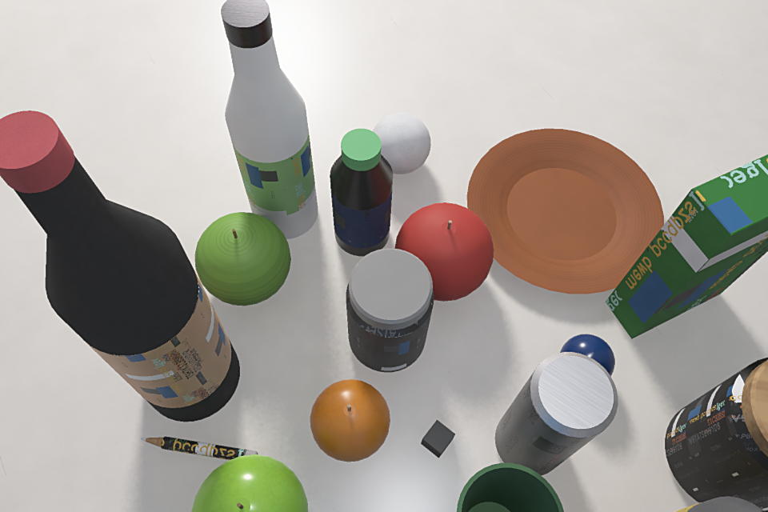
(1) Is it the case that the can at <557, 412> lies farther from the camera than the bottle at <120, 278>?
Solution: Yes
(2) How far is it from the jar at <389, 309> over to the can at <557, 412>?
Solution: Roughly 0.130 m
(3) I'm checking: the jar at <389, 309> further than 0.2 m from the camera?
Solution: Yes
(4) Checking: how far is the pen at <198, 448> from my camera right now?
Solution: Roughly 0.494 m
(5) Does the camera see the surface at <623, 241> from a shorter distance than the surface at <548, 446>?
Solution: No
